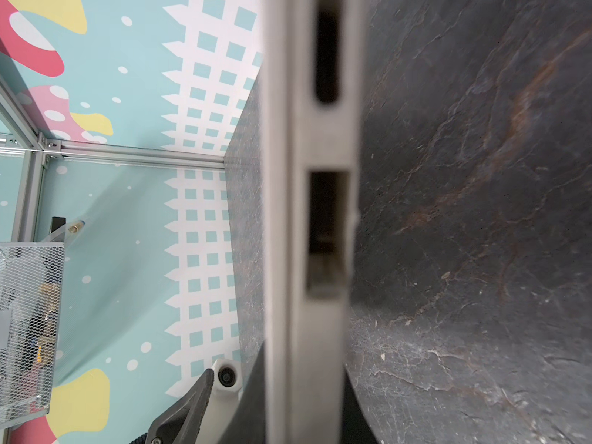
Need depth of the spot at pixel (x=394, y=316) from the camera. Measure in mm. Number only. 198
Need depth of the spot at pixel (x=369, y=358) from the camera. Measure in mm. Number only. 223
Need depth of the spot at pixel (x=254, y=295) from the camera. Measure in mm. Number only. 489
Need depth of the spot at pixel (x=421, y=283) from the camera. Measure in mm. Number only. 176
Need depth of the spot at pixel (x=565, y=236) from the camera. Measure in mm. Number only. 115
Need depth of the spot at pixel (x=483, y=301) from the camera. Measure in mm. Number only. 143
